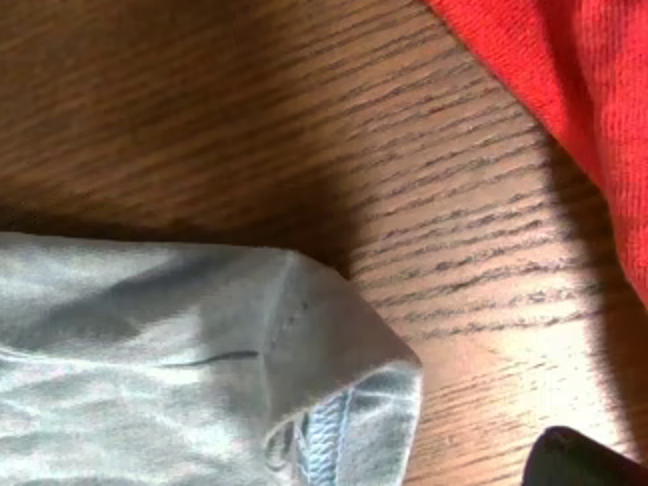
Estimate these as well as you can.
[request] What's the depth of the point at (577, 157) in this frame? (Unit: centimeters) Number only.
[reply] 12.2
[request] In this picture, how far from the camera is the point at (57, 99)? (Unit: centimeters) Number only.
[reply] 11.1
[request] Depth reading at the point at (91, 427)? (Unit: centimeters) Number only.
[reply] 13.6
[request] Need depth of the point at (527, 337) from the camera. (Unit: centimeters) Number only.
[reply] 14.1
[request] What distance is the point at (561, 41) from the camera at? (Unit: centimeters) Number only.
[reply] 11.0
